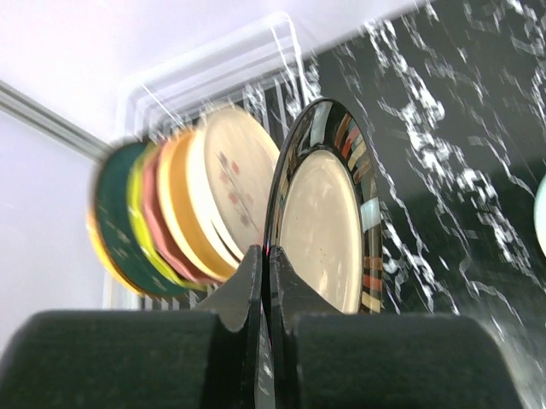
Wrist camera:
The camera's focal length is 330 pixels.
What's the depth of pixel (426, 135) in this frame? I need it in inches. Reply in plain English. The camera is separated from pixel (426, 135) by 18.2 inches.
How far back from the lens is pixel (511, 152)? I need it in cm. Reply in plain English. Relative to the camera, pixel (511, 152) sits at a depth of 41.4 centimetres.
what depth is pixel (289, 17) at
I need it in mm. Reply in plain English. In this image, the depth of pixel (289, 17) is roughly 519 millimetres.
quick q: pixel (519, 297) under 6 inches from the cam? Nope.
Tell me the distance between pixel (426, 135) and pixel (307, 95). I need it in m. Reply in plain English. Between pixel (426, 135) and pixel (307, 95), the distance is 0.208 metres.
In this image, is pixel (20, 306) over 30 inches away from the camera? Nope.
